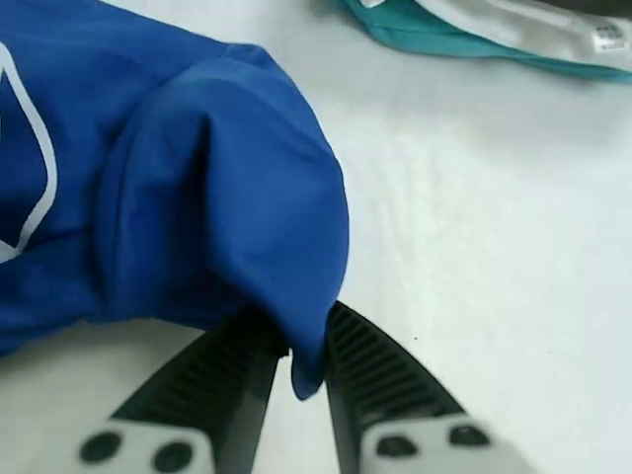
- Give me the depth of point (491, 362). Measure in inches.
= 6.8
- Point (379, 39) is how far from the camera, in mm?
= 185
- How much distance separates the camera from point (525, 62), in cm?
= 19.1
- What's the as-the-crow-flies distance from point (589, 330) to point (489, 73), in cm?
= 11.3
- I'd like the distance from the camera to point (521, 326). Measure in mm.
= 177
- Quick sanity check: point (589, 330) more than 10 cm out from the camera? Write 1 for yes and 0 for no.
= 1
